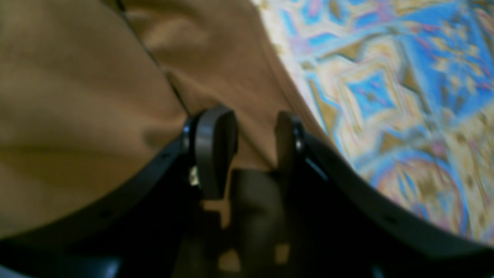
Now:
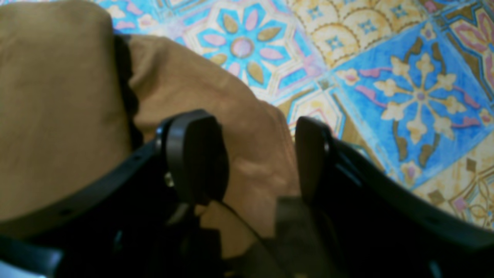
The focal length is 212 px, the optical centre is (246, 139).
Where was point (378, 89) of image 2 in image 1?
[434, 44]
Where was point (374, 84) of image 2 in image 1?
[433, 38]
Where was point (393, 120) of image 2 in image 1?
[442, 72]
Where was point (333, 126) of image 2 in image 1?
[397, 70]
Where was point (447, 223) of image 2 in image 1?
on the gripper
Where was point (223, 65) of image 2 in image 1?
out of view
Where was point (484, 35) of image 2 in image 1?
out of view
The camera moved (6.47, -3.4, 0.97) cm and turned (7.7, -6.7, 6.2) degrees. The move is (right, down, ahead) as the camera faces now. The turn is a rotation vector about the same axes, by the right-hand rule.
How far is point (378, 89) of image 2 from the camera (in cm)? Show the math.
Same point in image 1: (434, 44)
Lens distortion: small
Corrected for the turn = (434, 44) rotated by (-7.7, 6.7, -6.2) degrees = (459, 46)
Parallax in x = 459 - 378 = 81 px
Pixels from centre = 459 - 246 = 213 px
Depth = (focal length * move right - pixels from centre * move ahead) / parallax = (212 * 6.47 - 213 * 0.97) / 81 = (1371.64 - 206.61) / 81 = 1165.03 / 81 = 14.4 cm
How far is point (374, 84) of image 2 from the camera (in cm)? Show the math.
Same point in image 1: (433, 38)
Lens distortion: small
Corrected for the turn = (433, 38) rotated by (-7.7, 6.7, -6.2) degrees = (456, 40)
Parallax in x = 456 - 374 = 82 px
Pixels from centre = 456 - 246 = 210 px
Depth = (focal length * move right - pixels from centre * move ahead) / parallax = (212 * 6.47 - 210 * 0.97) / 82 = (1371.64 - 203.7) / 82 = 1167.94 / 82 = 14.2 cm
